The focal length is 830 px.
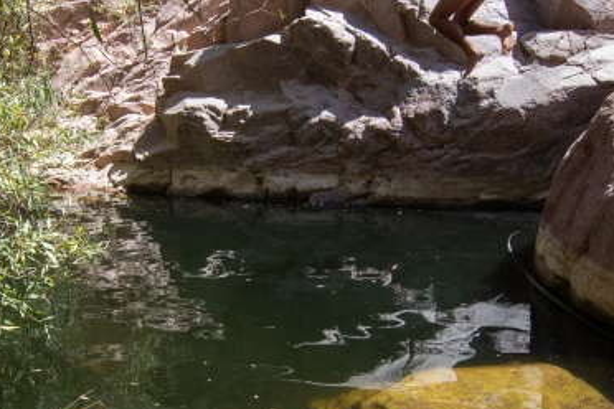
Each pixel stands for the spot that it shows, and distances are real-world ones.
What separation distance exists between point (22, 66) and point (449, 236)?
5268mm

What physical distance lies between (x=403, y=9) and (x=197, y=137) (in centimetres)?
346

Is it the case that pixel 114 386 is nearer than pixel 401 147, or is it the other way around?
pixel 114 386

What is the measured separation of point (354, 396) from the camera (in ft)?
17.0

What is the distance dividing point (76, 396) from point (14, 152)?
90.8 inches

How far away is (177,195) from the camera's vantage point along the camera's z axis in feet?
42.1

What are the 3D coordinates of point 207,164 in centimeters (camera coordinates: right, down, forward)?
(-153, -61, 1266)

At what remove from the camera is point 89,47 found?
15338mm

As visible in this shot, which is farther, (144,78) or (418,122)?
(144,78)

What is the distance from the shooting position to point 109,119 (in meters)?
14.1

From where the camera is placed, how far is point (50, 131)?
8526 millimetres

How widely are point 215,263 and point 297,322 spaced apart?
2229 mm

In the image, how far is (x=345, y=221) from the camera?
11.1 m

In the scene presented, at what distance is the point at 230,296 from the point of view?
7610 mm

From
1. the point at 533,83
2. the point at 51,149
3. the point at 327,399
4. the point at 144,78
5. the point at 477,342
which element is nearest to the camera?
the point at 327,399

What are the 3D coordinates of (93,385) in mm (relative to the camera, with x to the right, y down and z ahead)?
(-1415, 1194, 5330)

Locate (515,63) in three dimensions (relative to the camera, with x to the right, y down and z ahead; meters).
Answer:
(2.78, -1.87, 11.83)

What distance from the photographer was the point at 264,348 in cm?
617

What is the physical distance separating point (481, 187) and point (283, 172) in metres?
2.81

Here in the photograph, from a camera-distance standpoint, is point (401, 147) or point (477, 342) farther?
point (401, 147)

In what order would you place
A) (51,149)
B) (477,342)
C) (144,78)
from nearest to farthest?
1. (477,342)
2. (51,149)
3. (144,78)

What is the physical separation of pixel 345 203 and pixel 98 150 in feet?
13.7

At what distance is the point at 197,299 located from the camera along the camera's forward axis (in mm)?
7486
